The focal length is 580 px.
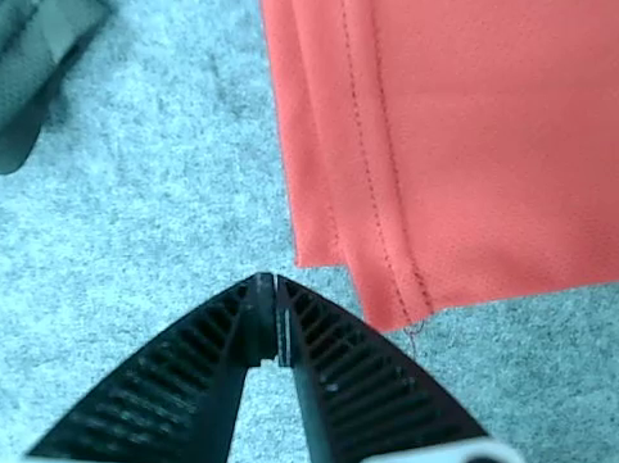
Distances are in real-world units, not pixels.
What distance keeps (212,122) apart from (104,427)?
8.9 cm

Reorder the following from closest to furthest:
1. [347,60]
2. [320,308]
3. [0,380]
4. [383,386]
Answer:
[383,386] < [320,308] < [347,60] < [0,380]

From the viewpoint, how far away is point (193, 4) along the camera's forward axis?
140 mm

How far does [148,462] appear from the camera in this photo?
0.078 m

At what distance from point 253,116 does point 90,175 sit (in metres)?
0.048

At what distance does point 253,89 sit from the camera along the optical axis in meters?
0.149

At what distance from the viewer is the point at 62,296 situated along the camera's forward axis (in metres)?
0.173

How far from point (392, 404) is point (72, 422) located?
4.6 cm

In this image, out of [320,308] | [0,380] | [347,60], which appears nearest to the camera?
[320,308]

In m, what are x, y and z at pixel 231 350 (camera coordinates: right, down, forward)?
(-0.014, 0.021, 0.105)

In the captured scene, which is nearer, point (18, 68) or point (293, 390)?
point (18, 68)

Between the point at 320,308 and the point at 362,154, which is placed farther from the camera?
the point at 362,154

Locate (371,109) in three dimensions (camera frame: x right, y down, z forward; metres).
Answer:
(0.016, -0.032, 0.150)

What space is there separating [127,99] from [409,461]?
4.48 inches

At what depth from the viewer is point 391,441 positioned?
0.269ft

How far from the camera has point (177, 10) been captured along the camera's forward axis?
14.1 cm

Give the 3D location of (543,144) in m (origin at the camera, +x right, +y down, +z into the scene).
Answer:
(0.062, -0.023, 0.155)

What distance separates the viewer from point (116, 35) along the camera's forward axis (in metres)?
0.143

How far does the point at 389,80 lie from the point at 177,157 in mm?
60

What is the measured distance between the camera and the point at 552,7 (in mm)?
141

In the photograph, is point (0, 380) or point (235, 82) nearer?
point (235, 82)

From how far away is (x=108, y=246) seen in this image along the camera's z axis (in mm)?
167

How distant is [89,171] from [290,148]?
55 mm
